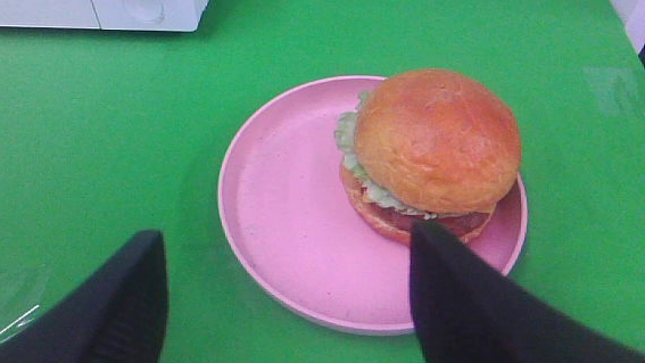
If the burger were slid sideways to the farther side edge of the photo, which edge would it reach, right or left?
left
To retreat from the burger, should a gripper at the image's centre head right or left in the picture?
left
